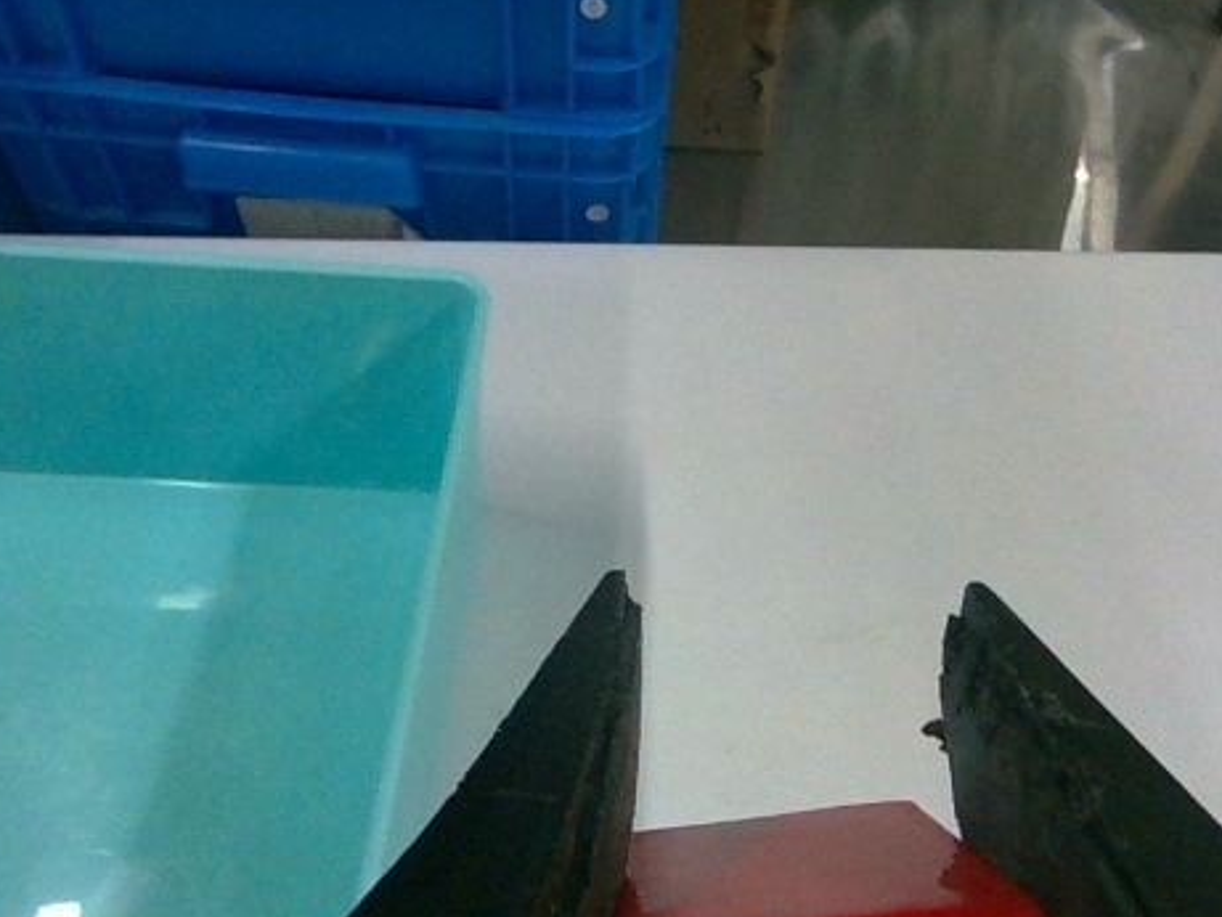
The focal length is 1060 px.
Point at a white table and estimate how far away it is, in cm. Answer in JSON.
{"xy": [1101, 481], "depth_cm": 42.3}
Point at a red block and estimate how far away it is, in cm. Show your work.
Position in the image: (823, 897)
Endpoints: (624, 891), (1021, 891)
Size in the image = 1021 - 624 = 397 px
Real size ~ 3.1 cm
Distance from the camera = focal length * real size / size in the image = 1060 * 3.1 / 397 = 8.3 cm
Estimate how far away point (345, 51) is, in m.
0.453
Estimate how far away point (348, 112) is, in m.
0.466
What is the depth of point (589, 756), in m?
0.074
